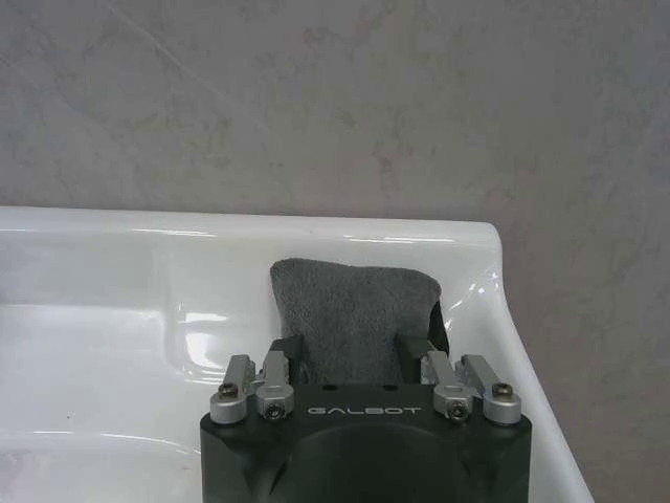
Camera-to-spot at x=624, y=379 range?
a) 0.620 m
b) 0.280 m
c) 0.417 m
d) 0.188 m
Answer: c
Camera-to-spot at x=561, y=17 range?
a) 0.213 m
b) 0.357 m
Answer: a
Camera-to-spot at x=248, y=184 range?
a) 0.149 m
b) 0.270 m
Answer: b
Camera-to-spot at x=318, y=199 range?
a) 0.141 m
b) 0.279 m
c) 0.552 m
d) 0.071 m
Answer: b
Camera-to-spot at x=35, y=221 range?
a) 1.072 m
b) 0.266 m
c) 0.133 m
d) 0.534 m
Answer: b
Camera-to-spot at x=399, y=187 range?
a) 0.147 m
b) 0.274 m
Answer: b
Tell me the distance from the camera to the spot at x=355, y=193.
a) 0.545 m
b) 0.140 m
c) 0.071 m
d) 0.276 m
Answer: d
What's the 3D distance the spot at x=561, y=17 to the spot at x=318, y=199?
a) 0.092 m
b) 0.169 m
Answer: b
